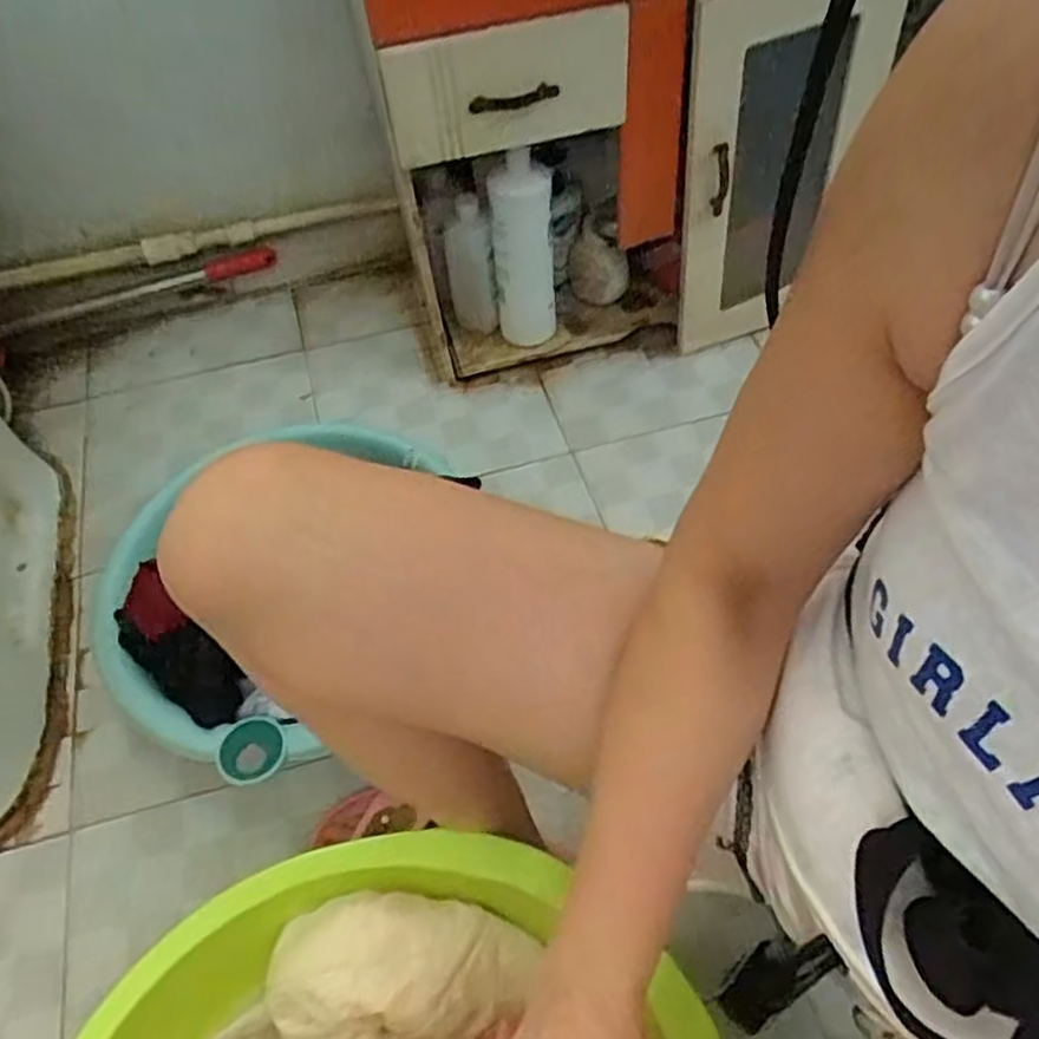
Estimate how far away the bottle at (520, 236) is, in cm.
100.0
